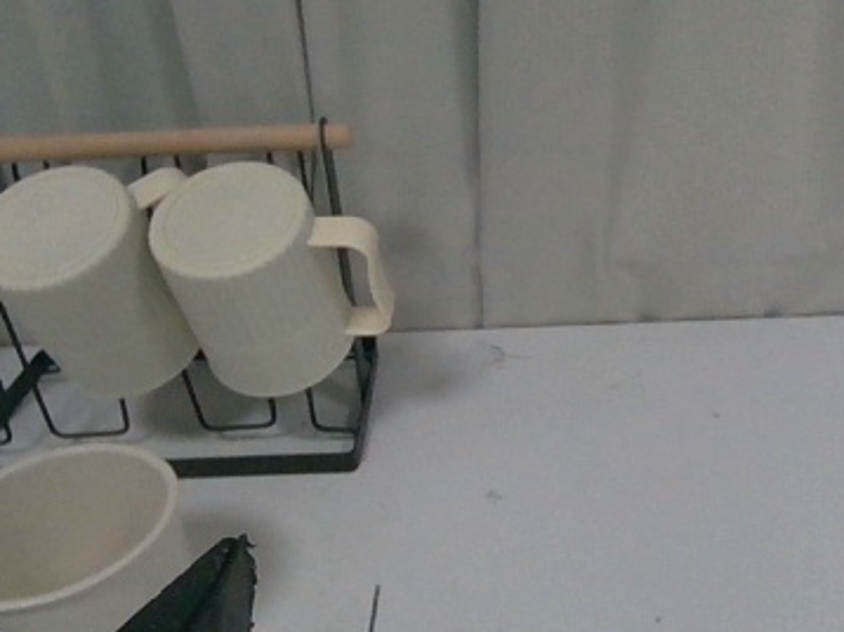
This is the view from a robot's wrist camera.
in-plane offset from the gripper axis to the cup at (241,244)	Left by 14 cm / down by 11 cm.
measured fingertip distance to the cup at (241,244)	35 cm.
